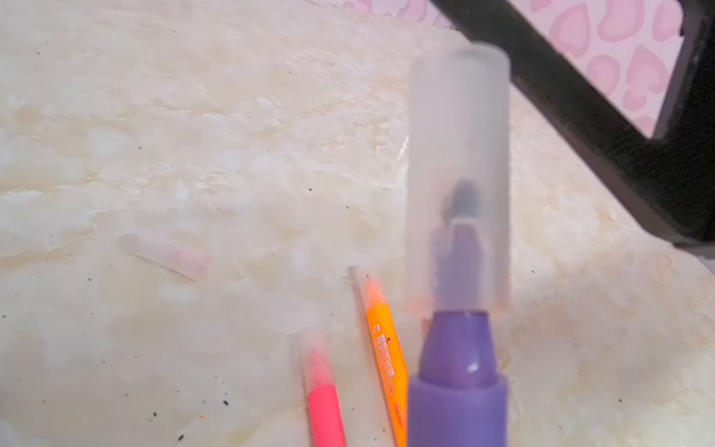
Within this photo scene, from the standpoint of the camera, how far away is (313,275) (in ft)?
1.10

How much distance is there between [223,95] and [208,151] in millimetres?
77

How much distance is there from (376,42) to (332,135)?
9.92 inches

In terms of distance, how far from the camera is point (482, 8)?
10.5 cm

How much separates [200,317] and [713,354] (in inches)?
18.21

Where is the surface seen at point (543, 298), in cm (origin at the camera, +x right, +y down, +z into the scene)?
(15.8, 6.0, 40.6)

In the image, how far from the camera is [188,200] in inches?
13.70

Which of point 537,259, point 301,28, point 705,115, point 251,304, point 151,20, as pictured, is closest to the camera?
point 705,115

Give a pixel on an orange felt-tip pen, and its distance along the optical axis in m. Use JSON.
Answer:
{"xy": [386, 361], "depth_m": 0.291}

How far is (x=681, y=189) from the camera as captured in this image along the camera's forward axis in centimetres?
10.0

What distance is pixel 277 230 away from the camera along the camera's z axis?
356 mm

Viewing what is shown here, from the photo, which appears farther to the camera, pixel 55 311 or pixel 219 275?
pixel 219 275

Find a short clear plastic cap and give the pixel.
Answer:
(458, 179)

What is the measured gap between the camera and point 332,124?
48.1 cm

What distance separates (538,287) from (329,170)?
19.7 centimetres

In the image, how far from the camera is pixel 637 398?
355mm

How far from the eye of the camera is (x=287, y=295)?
317 mm

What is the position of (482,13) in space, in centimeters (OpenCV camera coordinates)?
(2.6, -4.0, 10.5)

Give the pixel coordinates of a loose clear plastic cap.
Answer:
(166, 253)

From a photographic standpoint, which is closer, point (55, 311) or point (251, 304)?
point (55, 311)
